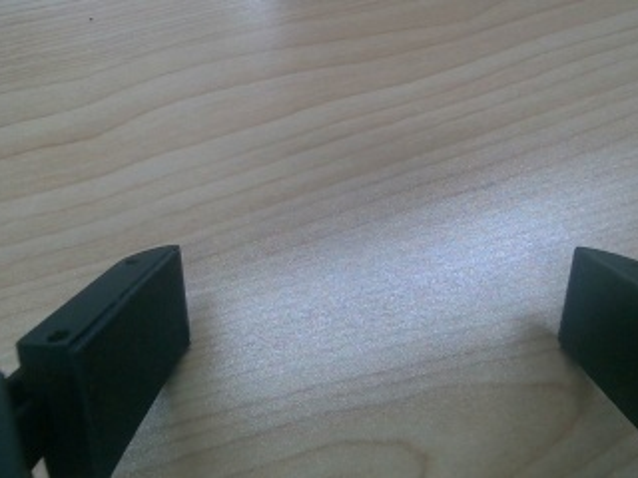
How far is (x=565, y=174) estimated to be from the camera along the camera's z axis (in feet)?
0.395

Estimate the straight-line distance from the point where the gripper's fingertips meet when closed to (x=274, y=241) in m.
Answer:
0.027

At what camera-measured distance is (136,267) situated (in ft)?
0.261

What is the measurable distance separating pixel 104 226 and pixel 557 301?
118 mm

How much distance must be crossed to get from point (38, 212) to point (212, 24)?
0.283 ft

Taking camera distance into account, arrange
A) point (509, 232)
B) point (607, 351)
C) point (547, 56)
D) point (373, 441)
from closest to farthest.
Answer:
point (607, 351) → point (373, 441) → point (509, 232) → point (547, 56)

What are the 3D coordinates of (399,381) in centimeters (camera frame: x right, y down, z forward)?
(1.8, 3.2, 9.7)

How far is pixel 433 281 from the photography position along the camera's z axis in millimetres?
107

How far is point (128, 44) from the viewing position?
15.2cm

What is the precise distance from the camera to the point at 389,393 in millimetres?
96

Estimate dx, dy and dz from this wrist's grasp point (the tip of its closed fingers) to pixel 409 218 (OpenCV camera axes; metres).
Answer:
(0.010, -0.013, 0.003)

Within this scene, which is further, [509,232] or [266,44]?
[266,44]

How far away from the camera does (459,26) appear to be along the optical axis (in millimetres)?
151

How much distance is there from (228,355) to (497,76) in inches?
4.68

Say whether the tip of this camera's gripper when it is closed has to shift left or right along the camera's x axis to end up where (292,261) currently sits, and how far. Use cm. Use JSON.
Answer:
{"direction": "left", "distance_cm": 2.1}

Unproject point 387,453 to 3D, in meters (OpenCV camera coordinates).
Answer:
(0.015, 0.045, 0.090)

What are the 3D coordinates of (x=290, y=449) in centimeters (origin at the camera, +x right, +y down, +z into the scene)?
(-0.6, 4.5, 9.2)

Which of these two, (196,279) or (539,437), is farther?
(196,279)

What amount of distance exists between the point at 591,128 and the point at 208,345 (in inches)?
4.96

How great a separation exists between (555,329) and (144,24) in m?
0.164

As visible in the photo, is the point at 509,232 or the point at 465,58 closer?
the point at 509,232

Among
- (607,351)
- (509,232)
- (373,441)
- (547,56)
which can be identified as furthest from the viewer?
(547,56)

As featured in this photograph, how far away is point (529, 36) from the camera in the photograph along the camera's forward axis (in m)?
0.147

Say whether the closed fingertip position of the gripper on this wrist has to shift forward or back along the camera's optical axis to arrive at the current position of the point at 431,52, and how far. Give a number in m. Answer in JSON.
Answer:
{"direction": "forward", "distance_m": 0.032}

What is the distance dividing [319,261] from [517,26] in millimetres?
114

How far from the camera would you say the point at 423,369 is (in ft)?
0.320

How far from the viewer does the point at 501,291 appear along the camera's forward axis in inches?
4.14
